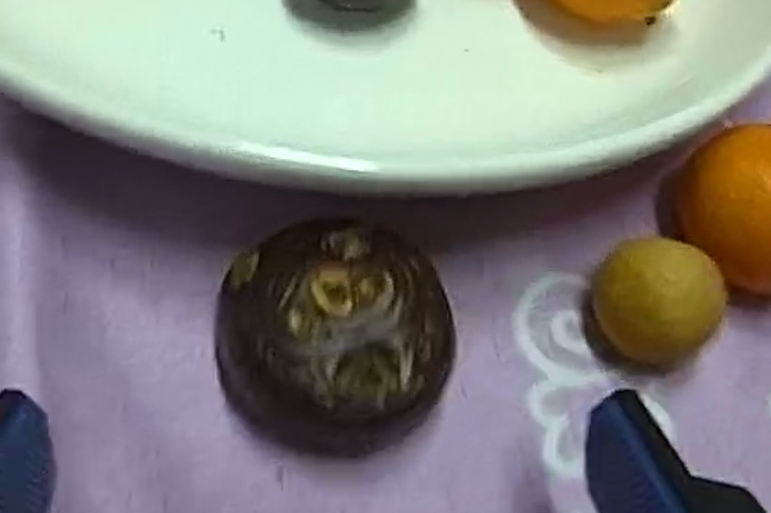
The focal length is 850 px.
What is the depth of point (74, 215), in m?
0.160
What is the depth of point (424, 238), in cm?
16.6
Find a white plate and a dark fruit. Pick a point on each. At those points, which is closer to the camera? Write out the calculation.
White plate: pixel (172, 42), depth ~ 18.3 cm
Dark fruit: pixel (332, 322), depth ~ 13.1 cm
Depths: 13.1 < 18.3
Closer: dark fruit
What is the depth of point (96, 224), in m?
0.159
